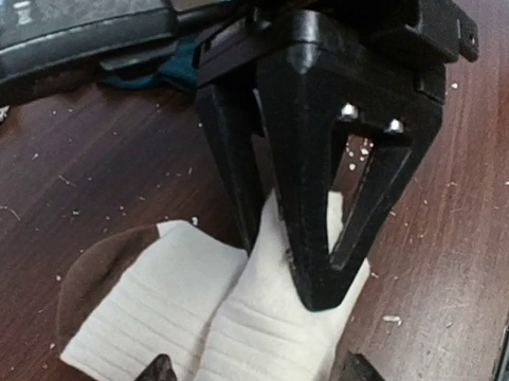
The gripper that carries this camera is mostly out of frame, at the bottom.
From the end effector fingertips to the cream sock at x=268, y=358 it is 0.5 centimeters.
